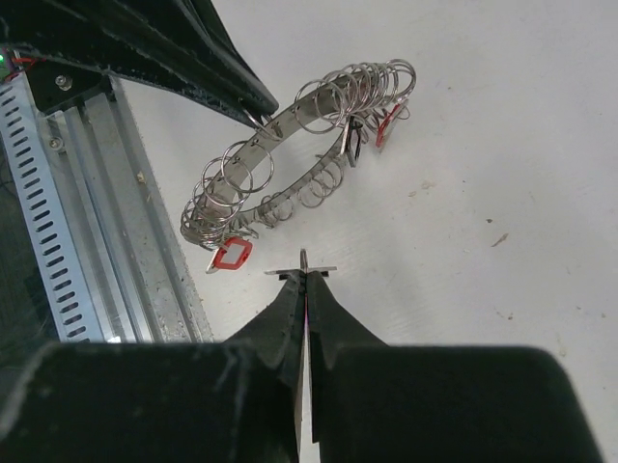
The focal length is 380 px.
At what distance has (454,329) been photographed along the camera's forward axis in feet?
0.901

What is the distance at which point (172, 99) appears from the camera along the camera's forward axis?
0.330 meters

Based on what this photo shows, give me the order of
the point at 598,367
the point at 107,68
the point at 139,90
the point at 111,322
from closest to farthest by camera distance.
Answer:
the point at 107,68, the point at 598,367, the point at 111,322, the point at 139,90

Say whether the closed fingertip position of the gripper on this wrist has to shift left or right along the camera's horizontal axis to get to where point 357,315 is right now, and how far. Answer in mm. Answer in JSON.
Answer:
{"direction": "right", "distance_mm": 37}

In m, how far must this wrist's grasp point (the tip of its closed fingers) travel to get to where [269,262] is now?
0.153

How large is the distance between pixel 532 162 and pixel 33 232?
0.424 metres

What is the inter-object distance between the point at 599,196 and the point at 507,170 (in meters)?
0.067

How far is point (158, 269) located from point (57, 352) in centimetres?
29.9

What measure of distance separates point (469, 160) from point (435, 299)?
11.0 cm

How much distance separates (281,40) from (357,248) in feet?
0.631

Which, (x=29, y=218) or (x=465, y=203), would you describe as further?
(x=29, y=218)

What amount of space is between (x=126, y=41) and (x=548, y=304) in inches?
11.68

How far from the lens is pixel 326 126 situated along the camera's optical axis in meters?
0.308

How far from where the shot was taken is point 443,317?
277mm

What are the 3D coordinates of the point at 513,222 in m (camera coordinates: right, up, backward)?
(0.152, 0.009, -0.279)

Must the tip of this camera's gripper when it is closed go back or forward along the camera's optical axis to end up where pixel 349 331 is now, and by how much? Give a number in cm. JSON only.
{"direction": "back", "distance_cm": 6.3}

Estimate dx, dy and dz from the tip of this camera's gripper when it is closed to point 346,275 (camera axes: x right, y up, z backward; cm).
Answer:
(2.9, -1.4, -14.1)

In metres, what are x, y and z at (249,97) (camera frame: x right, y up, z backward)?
(-0.023, 0.052, -0.143)

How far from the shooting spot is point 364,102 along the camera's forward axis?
0.596 ft

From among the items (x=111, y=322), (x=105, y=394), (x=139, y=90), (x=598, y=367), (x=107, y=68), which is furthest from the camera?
(x=139, y=90)

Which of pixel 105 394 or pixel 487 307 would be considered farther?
pixel 487 307

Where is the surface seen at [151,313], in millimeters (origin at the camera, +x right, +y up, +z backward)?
(-132, -66, -310)

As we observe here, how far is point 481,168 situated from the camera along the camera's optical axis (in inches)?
11.32

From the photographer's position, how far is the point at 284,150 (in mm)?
310

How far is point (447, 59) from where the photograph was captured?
0.302 meters

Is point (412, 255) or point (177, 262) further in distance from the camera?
point (177, 262)

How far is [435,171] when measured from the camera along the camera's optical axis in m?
0.292
